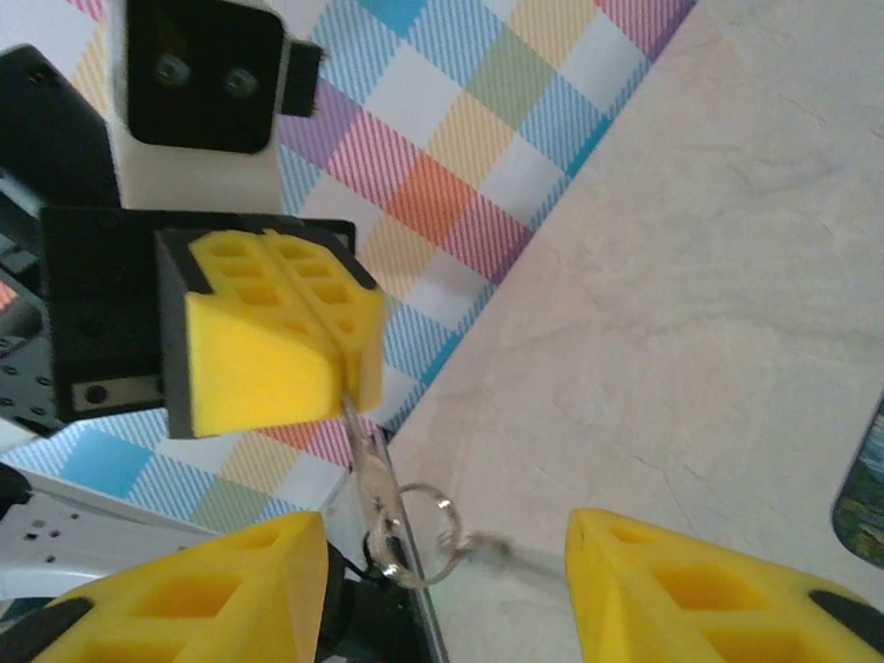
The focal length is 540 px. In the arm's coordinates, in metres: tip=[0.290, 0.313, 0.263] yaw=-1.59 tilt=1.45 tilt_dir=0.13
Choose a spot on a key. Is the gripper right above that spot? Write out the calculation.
Key: pixel (370, 463)
Where the gripper would land: below the picture
Offset right in the picture ≈ -0.016 m
Offset up in the picture ≈ 0.024 m
Picture right, in the arm's axes = (cos(yaw), sin(yaw)) = (cos(-1.59), sin(-1.59)) = (-0.019, -1.000)
Picture up, in the arm's axes = (-sin(yaw), cos(yaw)) = (1.000, -0.019)
Move = offset right × picture right + offset up × picture up = -0.016 × (-0.019, -1.000) + 0.024 × (1.000, -0.019) = (0.024, 0.016) m
Goal = tip + move = (0.290, 0.313) + (0.024, 0.016) = (0.314, 0.329) m
Length of the move = √(0.024² + 0.016²) = 0.029 m
Lined up (within 0.02 m)? 0.029 ≥ 0.02, so no
